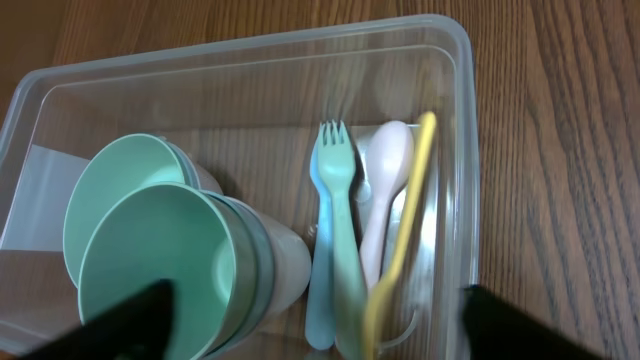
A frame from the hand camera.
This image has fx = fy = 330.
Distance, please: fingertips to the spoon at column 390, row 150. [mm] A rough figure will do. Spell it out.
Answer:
one hundred forty-two millimetres
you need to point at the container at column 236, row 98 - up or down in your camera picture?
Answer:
up
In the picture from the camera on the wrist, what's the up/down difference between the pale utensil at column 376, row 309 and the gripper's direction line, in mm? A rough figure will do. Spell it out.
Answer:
down by eighty-five millimetres
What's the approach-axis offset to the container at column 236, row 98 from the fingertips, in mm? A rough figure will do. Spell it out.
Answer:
one hundred sixty-five millimetres
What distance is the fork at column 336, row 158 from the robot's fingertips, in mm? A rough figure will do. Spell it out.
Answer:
one hundred forty-four millimetres
